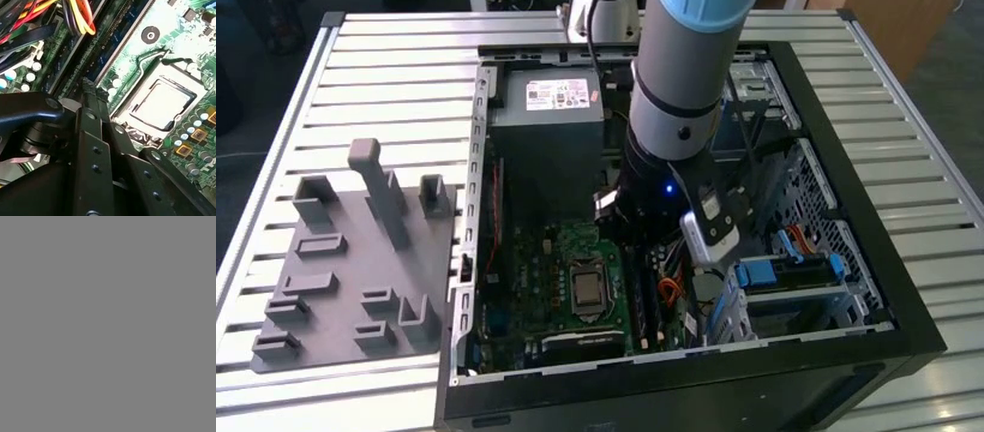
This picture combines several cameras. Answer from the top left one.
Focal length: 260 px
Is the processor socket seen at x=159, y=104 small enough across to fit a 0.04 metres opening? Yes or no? no
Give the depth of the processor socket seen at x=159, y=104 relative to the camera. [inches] 7.5 inches
